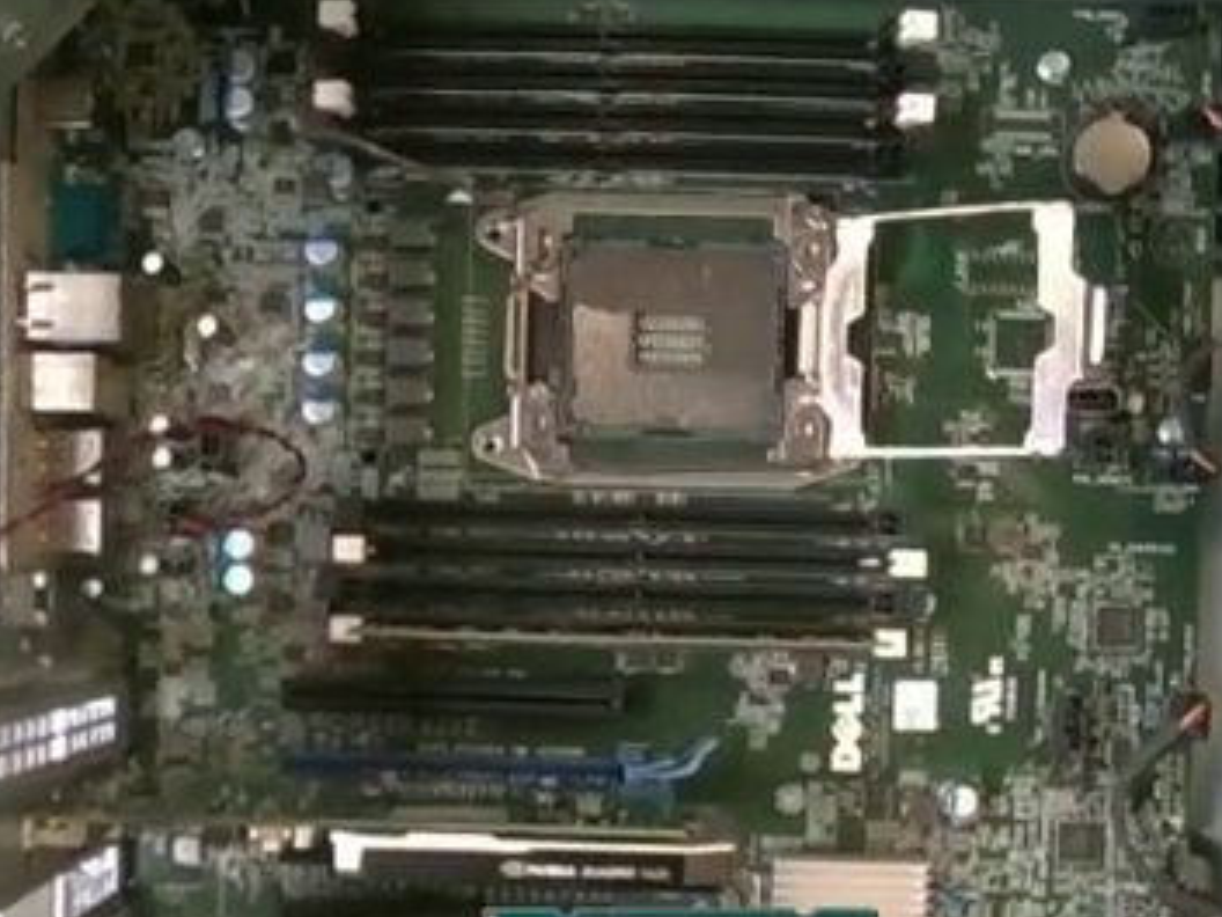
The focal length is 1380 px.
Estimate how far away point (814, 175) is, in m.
0.357
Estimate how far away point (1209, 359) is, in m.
0.360
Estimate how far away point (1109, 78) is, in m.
0.357
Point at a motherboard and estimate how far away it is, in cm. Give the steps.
Position in the image: (654, 484)
Endpoints: (99, 587), (1196, 576)
Apparent span = √((1196 − 99)² + (587 − 576)²) = 1097 px
Physical span ≈ 29.2 cm
Depth = focal length × physical span ÷ apparent span = 1380 × 29.2 ÷ 1097 = 36.7 cm
